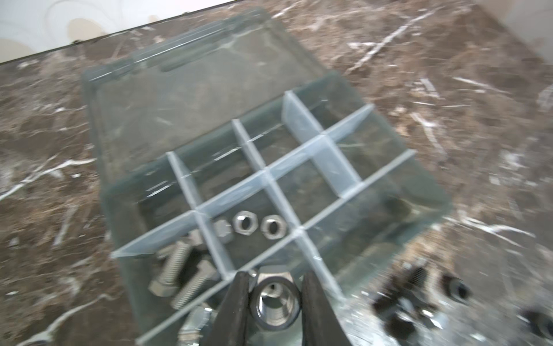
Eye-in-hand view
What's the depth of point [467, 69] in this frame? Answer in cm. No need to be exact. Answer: 33cm.
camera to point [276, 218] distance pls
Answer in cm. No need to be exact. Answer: Looks like 22cm.
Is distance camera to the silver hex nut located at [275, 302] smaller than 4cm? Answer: no
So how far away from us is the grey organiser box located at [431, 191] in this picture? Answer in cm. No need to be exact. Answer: Somewhere near 21cm.
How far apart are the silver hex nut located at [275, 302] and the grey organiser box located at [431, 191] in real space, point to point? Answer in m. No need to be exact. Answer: About 0.21m apart.
